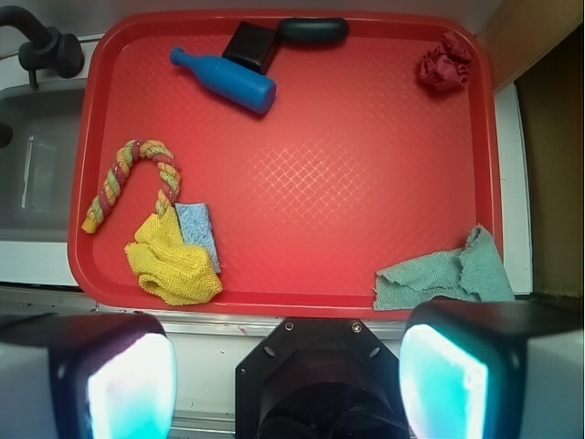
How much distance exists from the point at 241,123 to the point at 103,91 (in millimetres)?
152

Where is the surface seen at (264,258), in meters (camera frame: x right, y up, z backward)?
(-0.013, -0.034, -0.299)

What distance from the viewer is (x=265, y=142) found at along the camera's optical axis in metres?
0.306

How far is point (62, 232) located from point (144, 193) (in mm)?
98

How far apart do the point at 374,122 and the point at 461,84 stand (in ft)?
0.289

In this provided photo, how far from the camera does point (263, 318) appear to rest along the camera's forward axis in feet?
0.957

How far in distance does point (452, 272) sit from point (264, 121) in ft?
0.774

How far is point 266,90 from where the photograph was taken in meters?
0.285

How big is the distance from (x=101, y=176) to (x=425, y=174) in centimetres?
33.2

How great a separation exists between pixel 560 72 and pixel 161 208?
1.311ft

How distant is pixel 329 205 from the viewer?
302 mm

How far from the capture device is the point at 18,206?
306 mm

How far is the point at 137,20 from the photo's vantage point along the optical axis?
0.305m

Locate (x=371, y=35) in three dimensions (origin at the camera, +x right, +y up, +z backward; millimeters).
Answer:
(100, 202, -311)

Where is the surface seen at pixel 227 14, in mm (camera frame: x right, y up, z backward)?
(-53, 219, -303)

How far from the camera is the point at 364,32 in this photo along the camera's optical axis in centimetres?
30.9

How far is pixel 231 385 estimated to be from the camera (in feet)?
0.944

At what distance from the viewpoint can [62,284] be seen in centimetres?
29.8
